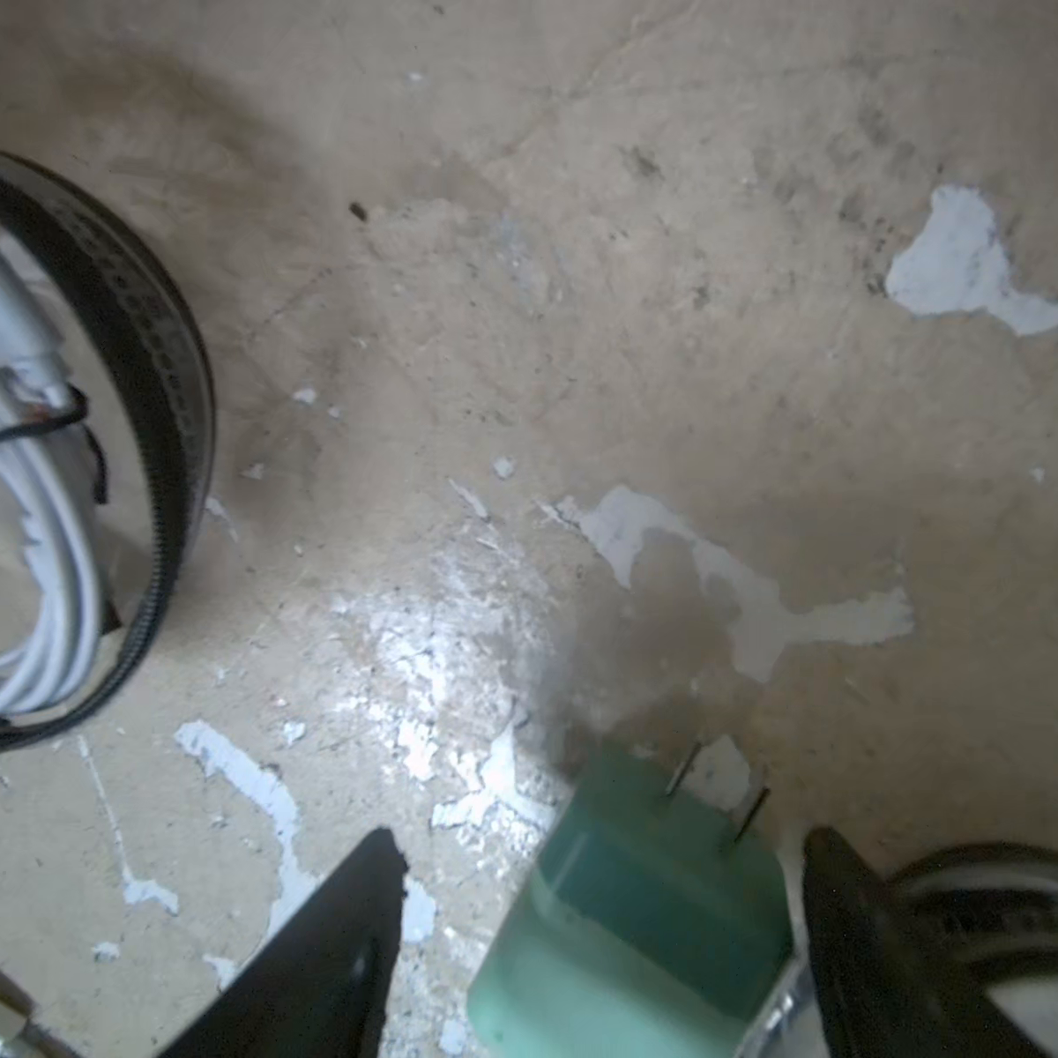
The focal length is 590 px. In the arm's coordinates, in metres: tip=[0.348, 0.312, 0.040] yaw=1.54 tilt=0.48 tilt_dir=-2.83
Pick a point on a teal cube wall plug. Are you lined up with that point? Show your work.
Teal cube wall plug: pixel (634, 926)
Spot straight below the gripper: (602, 865)
Offset right in the picture ≈ 0.005 m
Offset up in the picture ≈ -0.008 m
Picture right, in the arm's axes = (cos(yaw), sin(yaw)) = (cos(1.54), sin(1.54)) = (0.031, 1.000)
Picture up, in the arm's axes = (-sin(yaw), cos(yaw)) = (-1.000, 0.031)
Move = offset right × picture right + offset up × picture up = 0.005 × (0.031, 1.000) + (-0.008) × (-1.000, 0.031) = (0.008, 0.005) m
Target = tip + move = (0.348, 0.312) + (0.008, 0.005) = (0.356, 0.317) m
Distance to move = √(0.008² + 0.005²) = 0.009 m
Lined up (within 0.02 m)? 0.009 < 0.02, so yes
